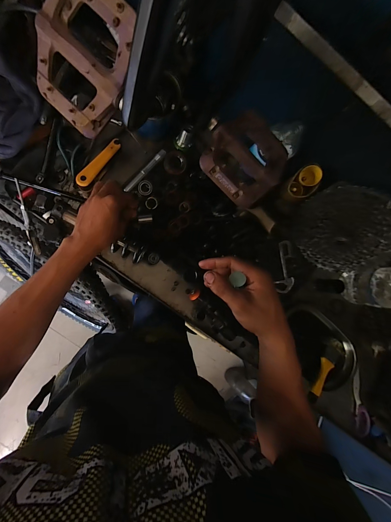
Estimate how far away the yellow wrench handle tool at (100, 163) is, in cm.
50.5
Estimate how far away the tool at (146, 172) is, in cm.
54.0
